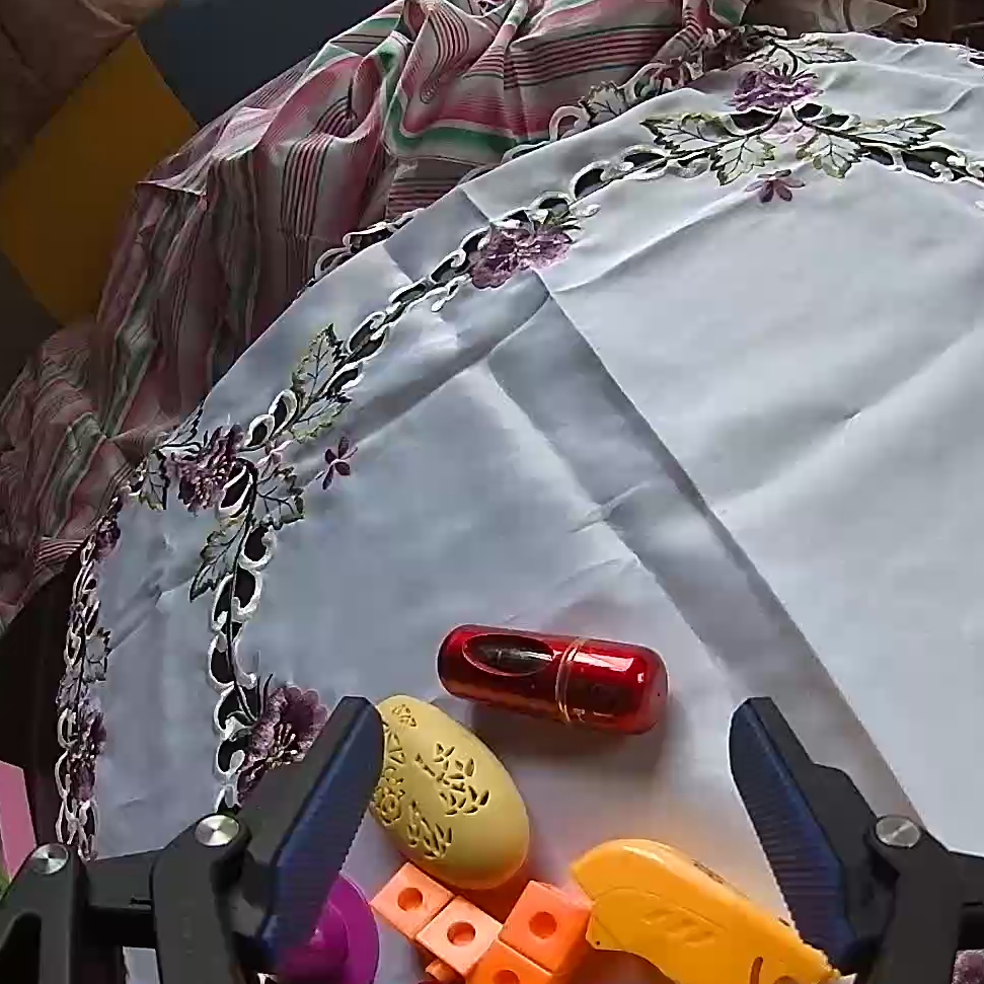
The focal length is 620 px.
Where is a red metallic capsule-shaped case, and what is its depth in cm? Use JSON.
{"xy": [582, 681], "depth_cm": 17.0}
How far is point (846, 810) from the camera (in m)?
0.075
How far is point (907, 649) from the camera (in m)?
0.155
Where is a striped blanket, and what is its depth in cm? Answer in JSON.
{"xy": [464, 68], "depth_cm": 37.0}
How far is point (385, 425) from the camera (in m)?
0.298
